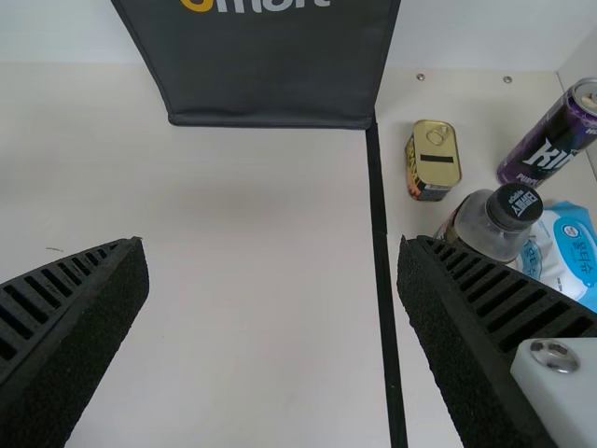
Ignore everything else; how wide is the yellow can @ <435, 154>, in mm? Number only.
67
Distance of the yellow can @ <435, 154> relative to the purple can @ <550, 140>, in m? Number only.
0.127
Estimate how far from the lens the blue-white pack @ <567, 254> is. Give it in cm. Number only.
41.3
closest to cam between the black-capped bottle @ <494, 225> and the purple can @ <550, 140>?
black-capped bottle
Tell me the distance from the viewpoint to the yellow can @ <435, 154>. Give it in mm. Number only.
474
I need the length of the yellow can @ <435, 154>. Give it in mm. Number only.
112
